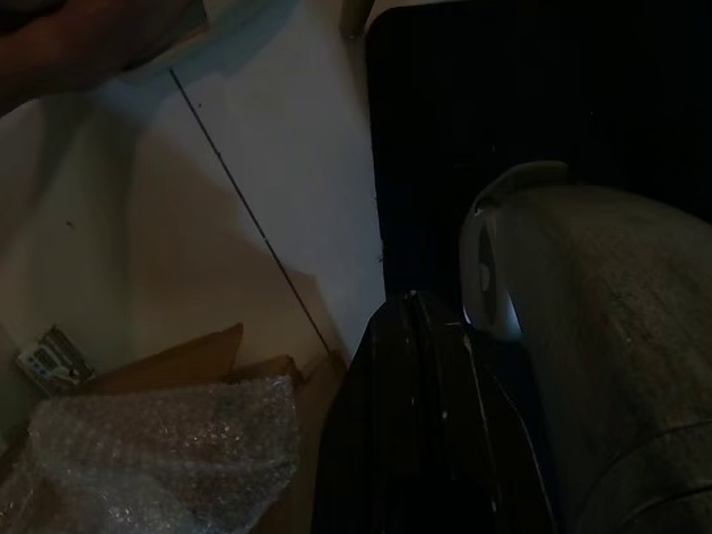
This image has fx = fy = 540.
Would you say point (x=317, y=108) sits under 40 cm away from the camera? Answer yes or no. No.
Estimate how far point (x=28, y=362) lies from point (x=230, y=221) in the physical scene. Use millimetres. 300 mm.
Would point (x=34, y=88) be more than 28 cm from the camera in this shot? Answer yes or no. Yes.
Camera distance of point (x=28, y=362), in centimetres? 65.2 cm.
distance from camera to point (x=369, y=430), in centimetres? 7.1 cm.
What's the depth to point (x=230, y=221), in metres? 0.623 m.
